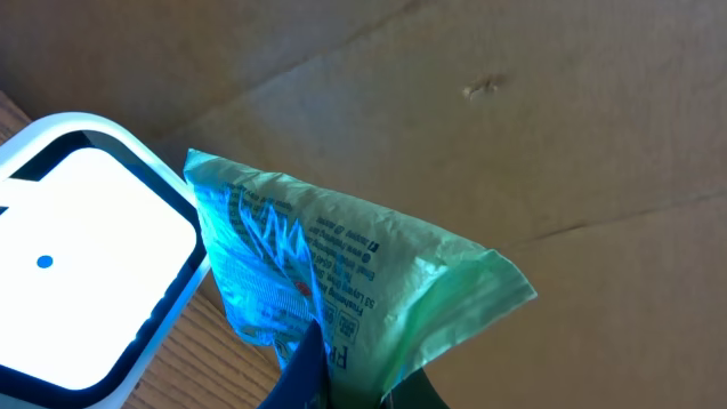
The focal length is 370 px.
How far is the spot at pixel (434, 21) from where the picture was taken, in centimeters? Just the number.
15.5
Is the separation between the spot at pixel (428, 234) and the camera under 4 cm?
No
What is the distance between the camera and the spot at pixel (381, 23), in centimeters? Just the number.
15.9
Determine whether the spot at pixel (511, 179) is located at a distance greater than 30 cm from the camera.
No
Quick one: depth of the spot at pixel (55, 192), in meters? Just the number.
0.122
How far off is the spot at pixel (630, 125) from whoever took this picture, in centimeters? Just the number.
16.7
